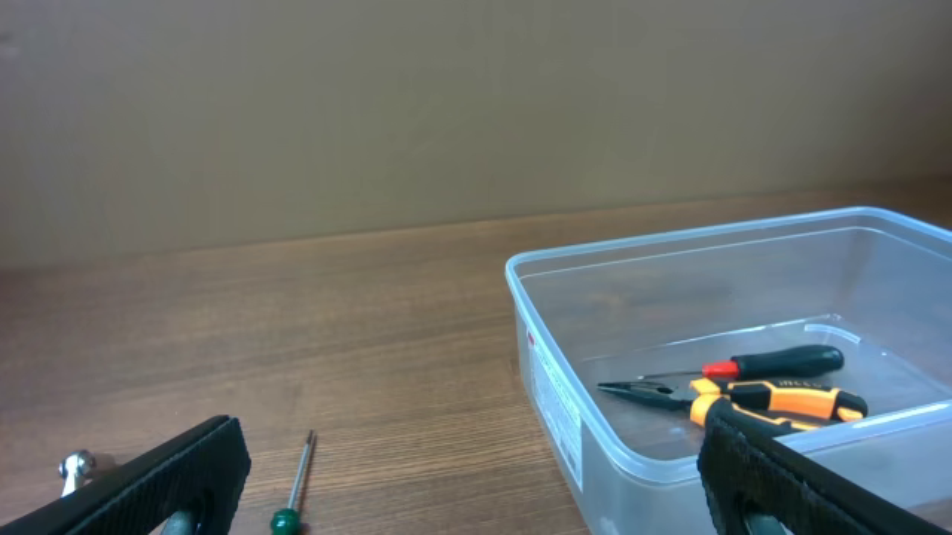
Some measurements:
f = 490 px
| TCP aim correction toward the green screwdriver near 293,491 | left 108mm / down 171mm |
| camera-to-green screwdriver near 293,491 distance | 285mm |
